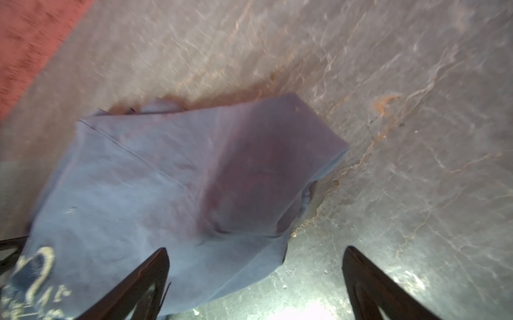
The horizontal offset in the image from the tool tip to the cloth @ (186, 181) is 6 cm to the left.
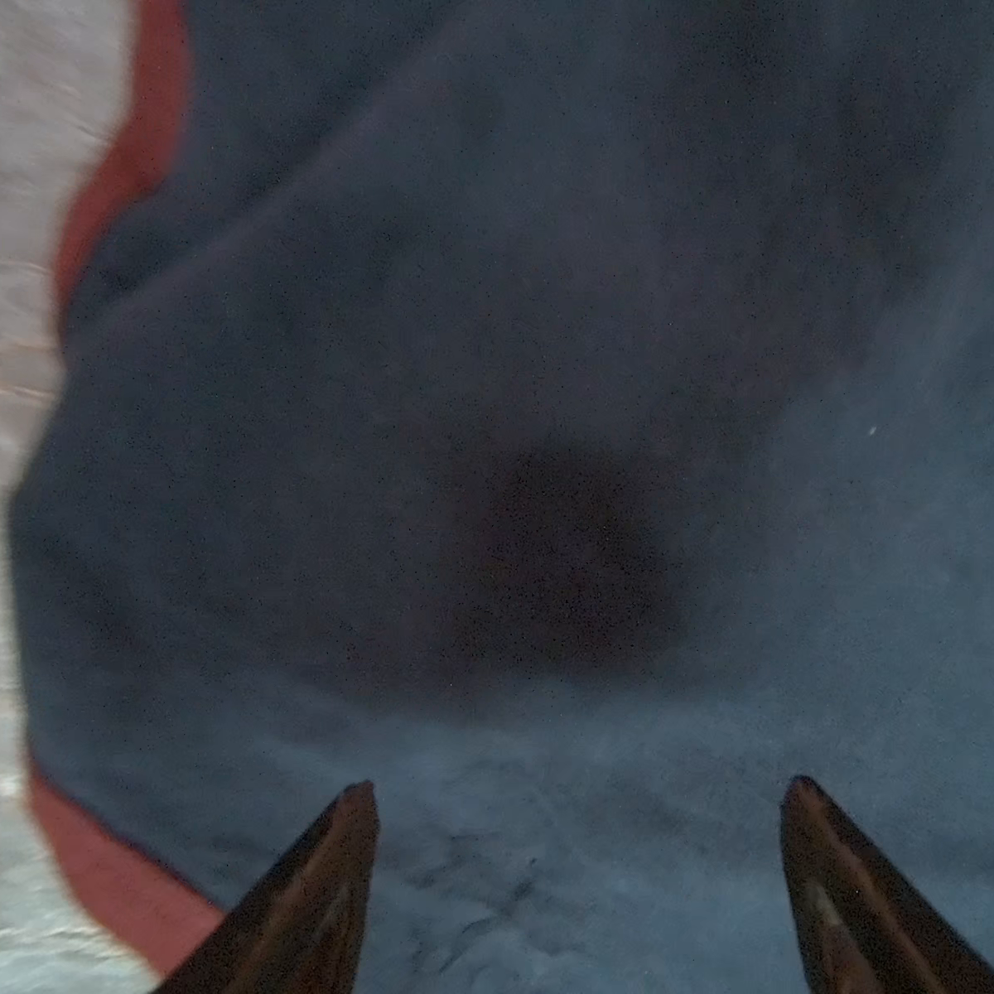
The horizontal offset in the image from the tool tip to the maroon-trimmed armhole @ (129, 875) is 10 cm to the left.
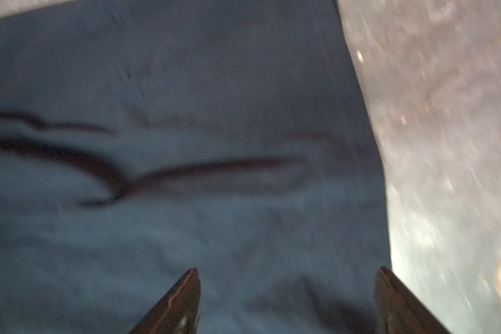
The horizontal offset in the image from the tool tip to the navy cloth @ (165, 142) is 12 cm to the left.
